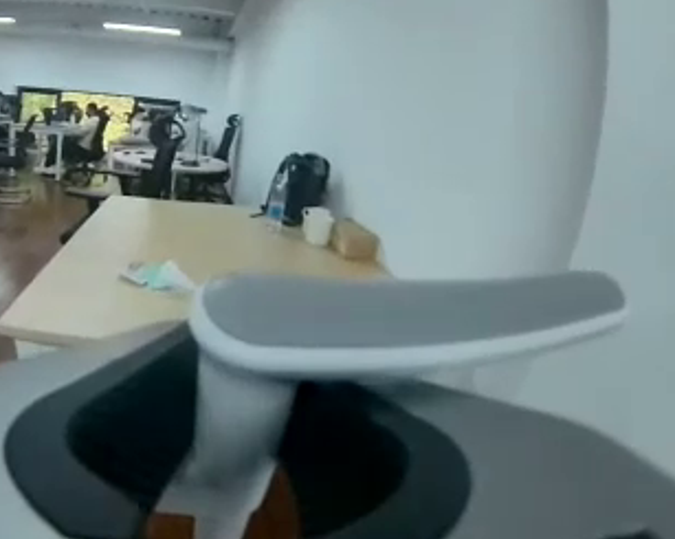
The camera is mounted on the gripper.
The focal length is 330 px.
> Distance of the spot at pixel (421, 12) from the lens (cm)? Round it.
I'd estimate 85 cm.
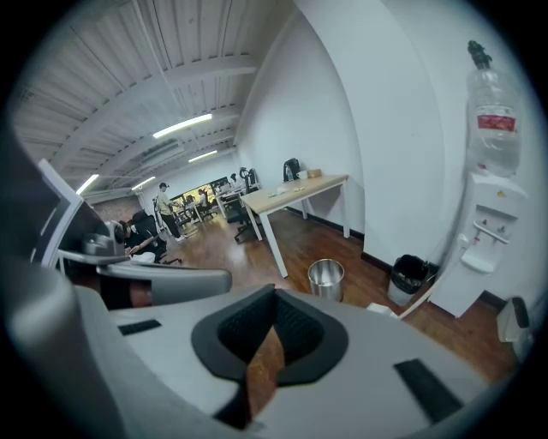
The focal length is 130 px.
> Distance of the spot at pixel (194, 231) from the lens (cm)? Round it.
I'd estimate 374 cm.
